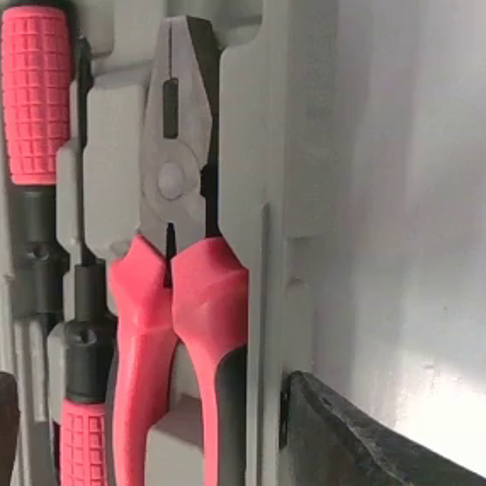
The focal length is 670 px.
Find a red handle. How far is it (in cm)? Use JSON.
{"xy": [36, 50], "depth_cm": 19.4}
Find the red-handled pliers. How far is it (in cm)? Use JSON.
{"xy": [179, 284], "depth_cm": 15.7}
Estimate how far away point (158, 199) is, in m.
0.167
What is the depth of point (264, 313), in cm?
14.0
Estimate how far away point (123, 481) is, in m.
0.184
